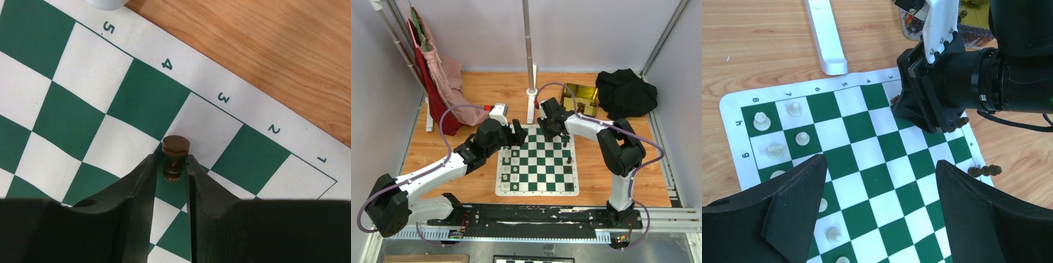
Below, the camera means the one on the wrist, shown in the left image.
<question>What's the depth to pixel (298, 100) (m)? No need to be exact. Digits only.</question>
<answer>0.14</answer>
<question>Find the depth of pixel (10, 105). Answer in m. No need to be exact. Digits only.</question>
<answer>0.15</answer>
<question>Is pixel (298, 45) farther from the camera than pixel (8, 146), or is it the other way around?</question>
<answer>pixel (8, 146)</answer>
